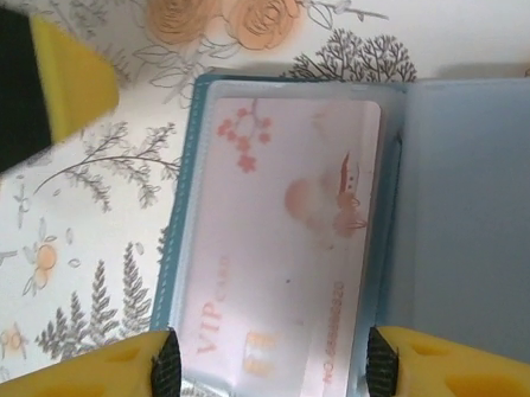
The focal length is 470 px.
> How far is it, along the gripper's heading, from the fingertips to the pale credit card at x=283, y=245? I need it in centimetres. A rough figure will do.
4 cm
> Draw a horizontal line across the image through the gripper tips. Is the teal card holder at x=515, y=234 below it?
no
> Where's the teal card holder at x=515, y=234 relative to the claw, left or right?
right
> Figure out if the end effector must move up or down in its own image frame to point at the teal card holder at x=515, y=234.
up
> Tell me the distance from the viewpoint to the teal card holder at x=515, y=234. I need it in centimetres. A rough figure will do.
11 cm
